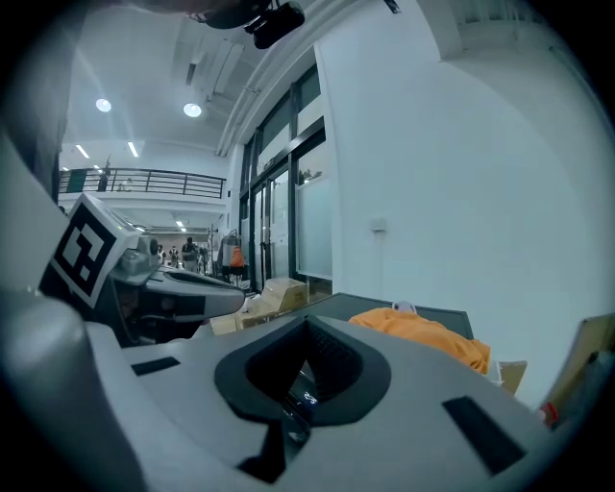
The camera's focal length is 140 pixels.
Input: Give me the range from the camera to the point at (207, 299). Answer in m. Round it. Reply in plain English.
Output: Roughly 0.1m.
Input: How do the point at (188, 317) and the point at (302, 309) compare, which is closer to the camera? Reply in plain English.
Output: Closer: the point at (188, 317)
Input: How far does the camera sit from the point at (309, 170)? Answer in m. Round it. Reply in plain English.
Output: It's roughly 1.9m from the lens.
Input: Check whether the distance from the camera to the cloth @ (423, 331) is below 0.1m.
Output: No
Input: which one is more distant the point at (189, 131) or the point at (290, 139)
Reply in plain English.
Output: Probably the point at (189, 131).
